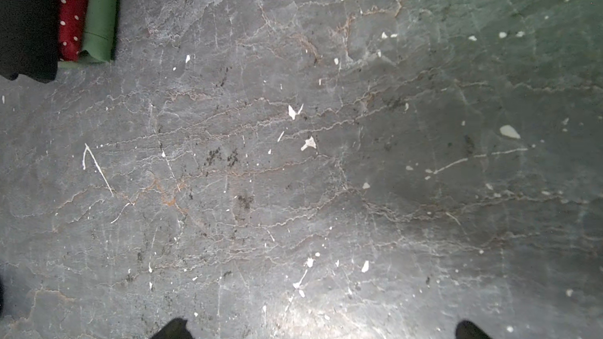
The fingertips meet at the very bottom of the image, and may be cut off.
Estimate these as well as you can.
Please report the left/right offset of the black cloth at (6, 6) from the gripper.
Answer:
Left: 24.6 cm
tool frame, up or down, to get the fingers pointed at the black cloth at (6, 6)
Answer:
Up
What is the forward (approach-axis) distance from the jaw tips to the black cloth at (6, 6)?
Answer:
Approximately 17.5 cm
